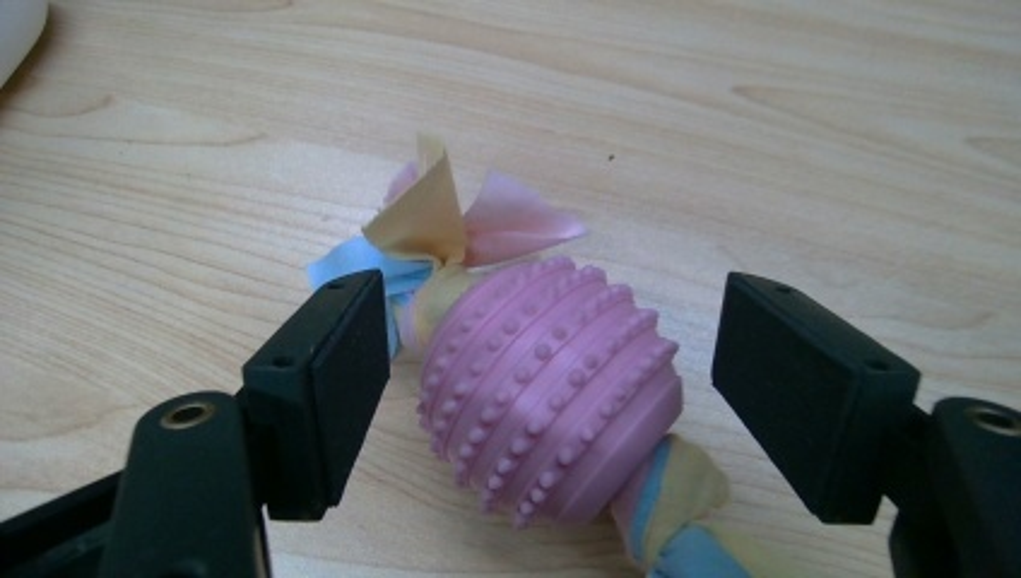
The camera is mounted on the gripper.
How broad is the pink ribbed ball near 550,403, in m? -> 0.045 m
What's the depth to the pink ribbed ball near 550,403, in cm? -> 9.7 cm
